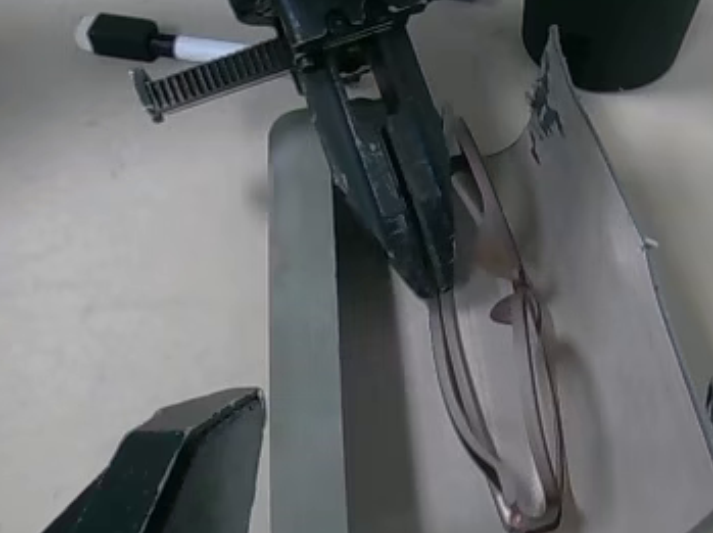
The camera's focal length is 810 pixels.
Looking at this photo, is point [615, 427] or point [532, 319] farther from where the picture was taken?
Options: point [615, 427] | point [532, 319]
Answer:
point [532, 319]
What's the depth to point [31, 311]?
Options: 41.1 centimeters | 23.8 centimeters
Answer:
23.8 centimeters
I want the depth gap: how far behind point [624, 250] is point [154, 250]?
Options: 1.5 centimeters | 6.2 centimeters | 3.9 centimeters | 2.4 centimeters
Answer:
6.2 centimeters
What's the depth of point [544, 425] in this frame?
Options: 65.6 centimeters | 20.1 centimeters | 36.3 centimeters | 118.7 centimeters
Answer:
20.1 centimeters
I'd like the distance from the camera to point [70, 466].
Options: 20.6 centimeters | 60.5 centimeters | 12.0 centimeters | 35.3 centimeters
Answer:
20.6 centimeters
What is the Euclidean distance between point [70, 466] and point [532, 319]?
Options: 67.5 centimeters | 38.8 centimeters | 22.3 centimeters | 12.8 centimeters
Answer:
12.8 centimeters
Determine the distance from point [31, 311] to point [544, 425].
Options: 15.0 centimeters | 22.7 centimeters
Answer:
15.0 centimeters
